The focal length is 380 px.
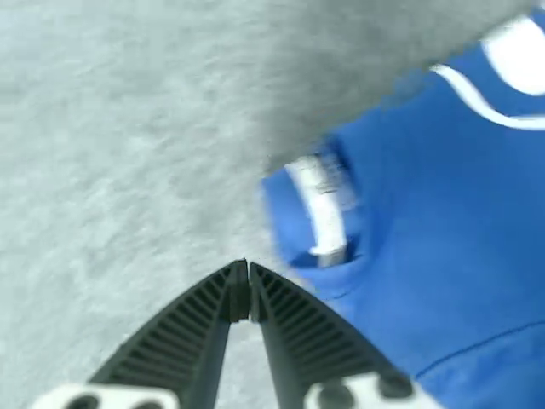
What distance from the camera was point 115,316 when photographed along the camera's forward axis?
222 millimetres

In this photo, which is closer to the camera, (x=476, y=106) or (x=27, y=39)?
(x=476, y=106)

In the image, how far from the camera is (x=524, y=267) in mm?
178

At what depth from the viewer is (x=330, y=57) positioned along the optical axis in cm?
18.0

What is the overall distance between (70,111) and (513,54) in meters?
0.22

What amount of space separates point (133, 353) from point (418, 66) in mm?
163

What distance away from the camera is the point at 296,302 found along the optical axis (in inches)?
4.16

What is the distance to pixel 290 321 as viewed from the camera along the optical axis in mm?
99

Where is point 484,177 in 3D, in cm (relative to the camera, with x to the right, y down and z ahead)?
(9.7, -1.3, 17.5)

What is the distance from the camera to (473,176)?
17.6cm

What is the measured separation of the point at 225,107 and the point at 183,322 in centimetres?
12.3

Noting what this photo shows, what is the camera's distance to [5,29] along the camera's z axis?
204 millimetres

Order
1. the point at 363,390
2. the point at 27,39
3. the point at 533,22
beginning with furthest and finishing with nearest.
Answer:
the point at 27,39
the point at 533,22
the point at 363,390

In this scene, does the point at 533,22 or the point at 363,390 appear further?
the point at 533,22

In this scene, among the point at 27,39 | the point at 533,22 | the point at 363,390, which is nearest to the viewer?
the point at 363,390

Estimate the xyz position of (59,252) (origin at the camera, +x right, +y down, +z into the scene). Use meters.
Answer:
(-0.121, 0.027, 0.221)

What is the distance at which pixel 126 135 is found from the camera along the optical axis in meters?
0.20

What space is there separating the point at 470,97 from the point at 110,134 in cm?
17.7

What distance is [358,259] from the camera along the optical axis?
17.2 cm

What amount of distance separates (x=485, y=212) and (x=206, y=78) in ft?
0.48

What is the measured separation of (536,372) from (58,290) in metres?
0.26

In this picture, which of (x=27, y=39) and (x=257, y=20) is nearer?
(x=257, y=20)

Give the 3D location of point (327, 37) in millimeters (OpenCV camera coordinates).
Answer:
(26, -78, 179)
